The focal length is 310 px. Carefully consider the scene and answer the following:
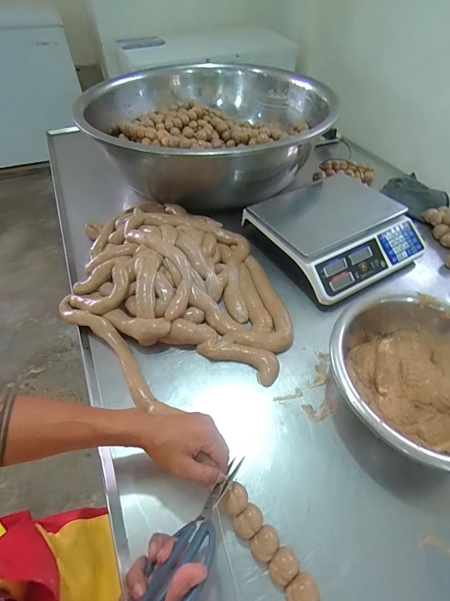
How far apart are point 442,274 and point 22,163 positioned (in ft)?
8.782

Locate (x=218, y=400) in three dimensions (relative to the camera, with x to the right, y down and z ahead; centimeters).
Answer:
(-1.2, 17.9, 55.2)

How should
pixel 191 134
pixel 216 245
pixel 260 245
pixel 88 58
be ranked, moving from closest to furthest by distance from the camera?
pixel 216 245 < pixel 260 245 < pixel 191 134 < pixel 88 58

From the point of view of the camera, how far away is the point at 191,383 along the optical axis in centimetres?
57.1

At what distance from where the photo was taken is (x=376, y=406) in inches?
19.89

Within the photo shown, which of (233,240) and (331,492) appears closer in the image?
(331,492)

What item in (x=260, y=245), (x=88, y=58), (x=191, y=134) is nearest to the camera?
(x=260, y=245)

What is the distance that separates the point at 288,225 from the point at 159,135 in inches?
21.16

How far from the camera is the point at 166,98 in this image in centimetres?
105.0

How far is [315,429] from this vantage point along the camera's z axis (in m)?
0.515

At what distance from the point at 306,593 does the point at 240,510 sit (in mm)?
112

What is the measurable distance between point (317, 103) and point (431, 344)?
32.31 inches

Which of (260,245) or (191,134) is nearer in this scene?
(260,245)

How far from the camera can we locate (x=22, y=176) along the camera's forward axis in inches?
90.76

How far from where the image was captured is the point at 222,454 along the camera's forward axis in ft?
1.318

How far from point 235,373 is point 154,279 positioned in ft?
0.816

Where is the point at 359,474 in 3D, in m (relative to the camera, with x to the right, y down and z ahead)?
(0.203, 0.262, 0.467)

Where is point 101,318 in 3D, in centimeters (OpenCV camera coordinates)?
(-24.7, 3.6, 62.1)

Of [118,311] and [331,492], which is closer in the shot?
[331,492]

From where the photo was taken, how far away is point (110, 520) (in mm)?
448

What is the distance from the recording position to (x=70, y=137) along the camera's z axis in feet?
4.013

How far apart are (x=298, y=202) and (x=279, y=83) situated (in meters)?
0.530

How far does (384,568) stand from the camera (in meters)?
0.403
